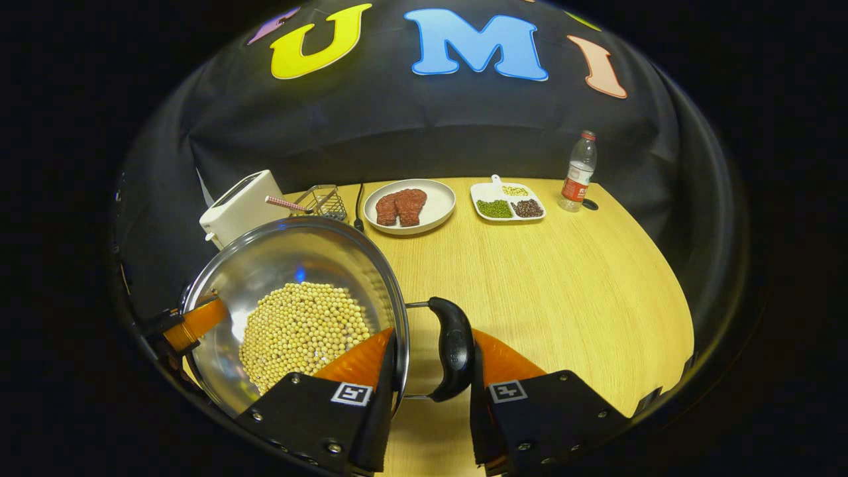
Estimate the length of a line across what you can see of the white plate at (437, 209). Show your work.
Real span ≈ 21.0 cm
Opposite edges: (363, 214), (455, 199)
Apparent span = √((455 - 363)² + (214 - 199)²) = 93 px
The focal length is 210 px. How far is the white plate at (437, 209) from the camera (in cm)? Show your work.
Depth = focal length · real span / apparent span = 210 · 21.0 / 93 = 47.4 cm
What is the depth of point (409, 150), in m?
0.53
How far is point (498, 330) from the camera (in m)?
0.26
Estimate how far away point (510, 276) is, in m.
0.33
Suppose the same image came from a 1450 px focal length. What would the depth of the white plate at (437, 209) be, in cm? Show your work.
Depth = focal length · real span / apparent span = 1450 · 21.0 / 93 = 327.4 cm
